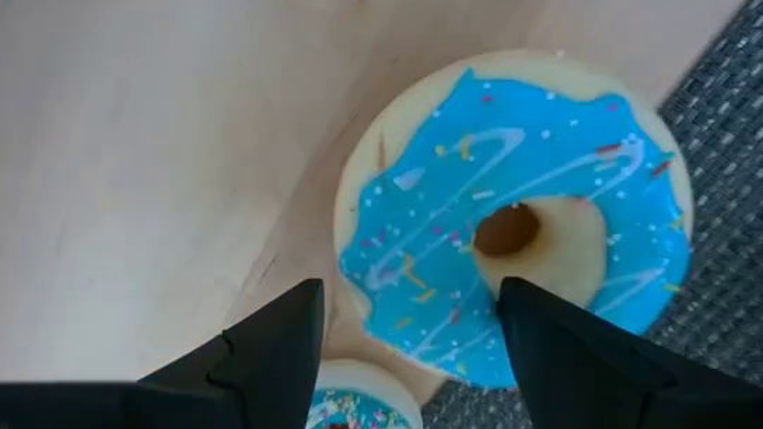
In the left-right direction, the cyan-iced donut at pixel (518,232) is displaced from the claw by 2.8 cm to the right.
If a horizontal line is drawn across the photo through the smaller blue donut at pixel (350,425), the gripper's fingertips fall above it.
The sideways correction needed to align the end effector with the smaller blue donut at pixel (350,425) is 1.7 cm to the left.
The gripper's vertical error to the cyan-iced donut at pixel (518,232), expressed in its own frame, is 1.2 cm up.
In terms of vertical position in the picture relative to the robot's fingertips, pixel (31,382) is further down.
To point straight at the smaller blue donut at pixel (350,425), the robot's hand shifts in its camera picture down.
